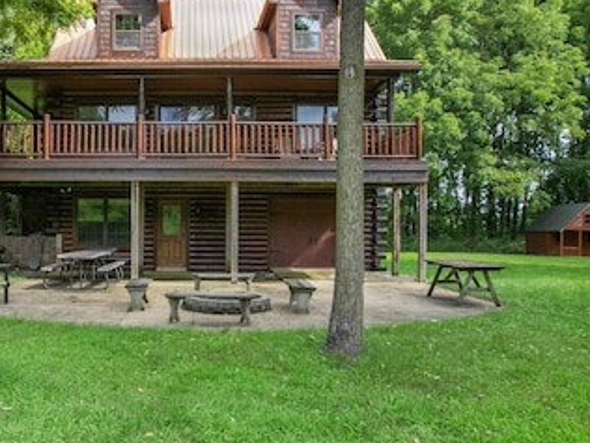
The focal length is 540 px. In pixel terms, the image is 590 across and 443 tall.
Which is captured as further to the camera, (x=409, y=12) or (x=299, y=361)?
(x=409, y=12)

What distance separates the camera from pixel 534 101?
32.7 meters

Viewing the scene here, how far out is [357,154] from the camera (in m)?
6.44

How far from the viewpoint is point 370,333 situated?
7.77m

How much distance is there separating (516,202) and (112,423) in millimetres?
39780

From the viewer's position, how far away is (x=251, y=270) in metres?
16.4

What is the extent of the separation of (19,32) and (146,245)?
6860 millimetres

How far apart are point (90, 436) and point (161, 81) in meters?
12.7

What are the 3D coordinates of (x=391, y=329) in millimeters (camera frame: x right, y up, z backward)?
(1302, -1573, -8108)

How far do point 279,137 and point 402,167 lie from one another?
2.98 m

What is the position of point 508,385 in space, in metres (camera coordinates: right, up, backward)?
(2.05, -1.65, -5.82)

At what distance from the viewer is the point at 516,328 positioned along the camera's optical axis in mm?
8747

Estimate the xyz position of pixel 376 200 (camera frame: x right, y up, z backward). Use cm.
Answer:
(232, 61, -1734)

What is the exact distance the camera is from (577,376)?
6321mm

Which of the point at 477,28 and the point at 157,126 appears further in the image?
the point at 477,28

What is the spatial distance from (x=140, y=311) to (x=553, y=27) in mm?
31760

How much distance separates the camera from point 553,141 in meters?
34.7

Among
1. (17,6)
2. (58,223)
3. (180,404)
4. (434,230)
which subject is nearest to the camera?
(180,404)

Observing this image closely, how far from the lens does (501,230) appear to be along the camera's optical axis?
40463mm

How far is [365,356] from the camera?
6490 mm

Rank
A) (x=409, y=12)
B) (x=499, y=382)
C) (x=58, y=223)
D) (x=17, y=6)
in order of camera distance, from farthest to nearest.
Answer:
(x=409, y=12), (x=58, y=223), (x=17, y=6), (x=499, y=382)

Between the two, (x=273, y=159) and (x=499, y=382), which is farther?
(x=273, y=159)

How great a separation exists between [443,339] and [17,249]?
1136cm
